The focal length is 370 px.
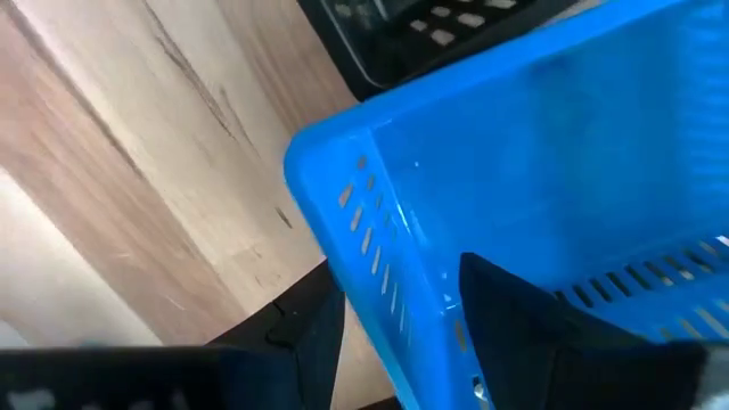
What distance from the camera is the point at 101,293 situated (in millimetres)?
153

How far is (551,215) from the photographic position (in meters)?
0.143

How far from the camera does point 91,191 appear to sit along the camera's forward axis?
0.447 feet

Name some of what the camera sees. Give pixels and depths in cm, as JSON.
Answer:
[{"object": "blue basket", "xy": [547, 171], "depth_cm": 13.6}]

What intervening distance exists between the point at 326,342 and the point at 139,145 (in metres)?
0.102

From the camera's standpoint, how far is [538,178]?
0.137 meters

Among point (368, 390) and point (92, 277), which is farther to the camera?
point (368, 390)

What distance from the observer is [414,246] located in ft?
0.479

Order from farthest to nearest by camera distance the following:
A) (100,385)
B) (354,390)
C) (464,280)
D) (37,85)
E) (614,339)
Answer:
(354,390) > (37,85) > (464,280) > (614,339) > (100,385)

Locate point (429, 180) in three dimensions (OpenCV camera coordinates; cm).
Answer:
(2.1, -0.9, 13.6)

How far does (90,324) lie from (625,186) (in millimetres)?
226

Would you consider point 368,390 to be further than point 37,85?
Yes

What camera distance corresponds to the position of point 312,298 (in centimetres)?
7.5

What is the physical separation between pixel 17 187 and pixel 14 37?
0.175 feet

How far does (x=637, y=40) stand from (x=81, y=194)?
0.200 meters

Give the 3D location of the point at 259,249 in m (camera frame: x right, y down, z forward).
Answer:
(-0.045, 0.017, 0.146)

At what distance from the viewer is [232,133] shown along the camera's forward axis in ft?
0.421

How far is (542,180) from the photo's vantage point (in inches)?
5.41
